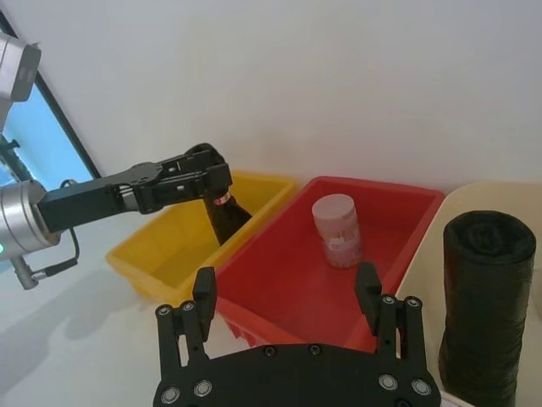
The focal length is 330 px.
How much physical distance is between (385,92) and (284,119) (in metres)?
0.15

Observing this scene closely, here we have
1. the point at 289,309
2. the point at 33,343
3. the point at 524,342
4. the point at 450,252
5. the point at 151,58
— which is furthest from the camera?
the point at 151,58

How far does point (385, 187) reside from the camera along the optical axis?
414 millimetres

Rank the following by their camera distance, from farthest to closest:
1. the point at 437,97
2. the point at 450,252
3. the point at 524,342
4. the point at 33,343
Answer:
the point at 33,343 > the point at 437,97 > the point at 524,342 > the point at 450,252

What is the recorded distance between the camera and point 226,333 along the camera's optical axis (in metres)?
0.38

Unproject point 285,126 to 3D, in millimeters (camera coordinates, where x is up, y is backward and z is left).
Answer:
(109, -473, -20)

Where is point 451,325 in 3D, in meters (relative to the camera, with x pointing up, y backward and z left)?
(-0.082, -0.223, -0.122)

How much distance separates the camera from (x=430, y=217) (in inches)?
13.37

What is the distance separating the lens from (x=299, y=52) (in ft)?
1.30

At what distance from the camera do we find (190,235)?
0.56m

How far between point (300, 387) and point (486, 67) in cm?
33.0

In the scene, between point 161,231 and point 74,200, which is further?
point 161,231

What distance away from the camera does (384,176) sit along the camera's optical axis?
429 millimetres

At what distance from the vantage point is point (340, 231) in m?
0.38

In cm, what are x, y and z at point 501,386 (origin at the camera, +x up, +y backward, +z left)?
(-12.5, -22.5, -15.7)

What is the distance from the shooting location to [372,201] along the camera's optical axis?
43.3 cm

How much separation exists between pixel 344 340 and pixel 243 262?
13.7cm

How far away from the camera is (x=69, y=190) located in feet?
1.03

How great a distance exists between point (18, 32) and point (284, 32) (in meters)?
0.71

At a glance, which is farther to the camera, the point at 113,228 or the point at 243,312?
the point at 113,228

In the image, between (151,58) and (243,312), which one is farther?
(151,58)

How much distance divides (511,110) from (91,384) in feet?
1.74

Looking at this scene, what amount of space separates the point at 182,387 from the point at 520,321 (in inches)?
7.95
